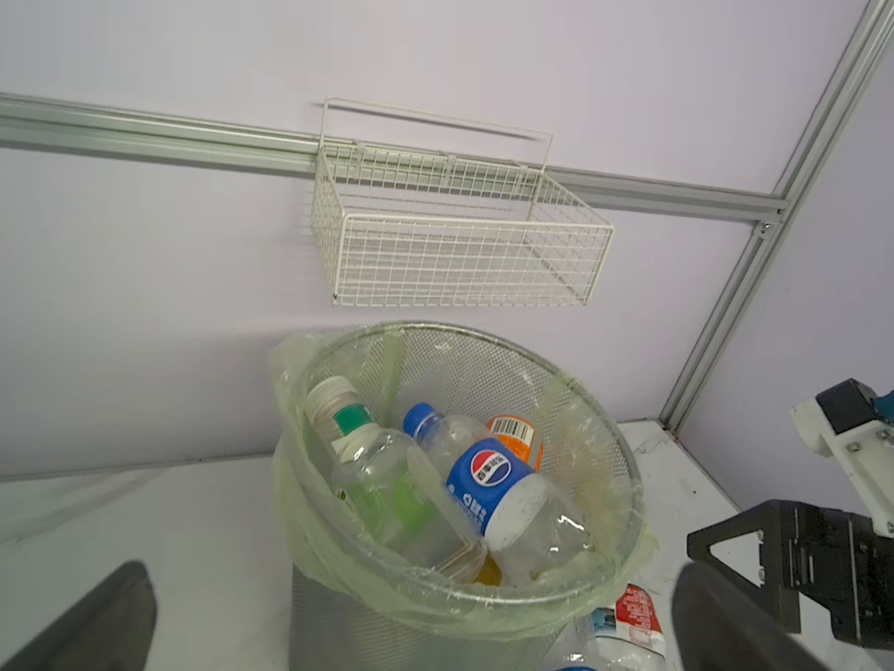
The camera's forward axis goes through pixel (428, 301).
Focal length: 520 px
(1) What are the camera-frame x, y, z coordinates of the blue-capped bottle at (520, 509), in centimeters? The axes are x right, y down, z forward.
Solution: 6.4, 12.5, 32.9
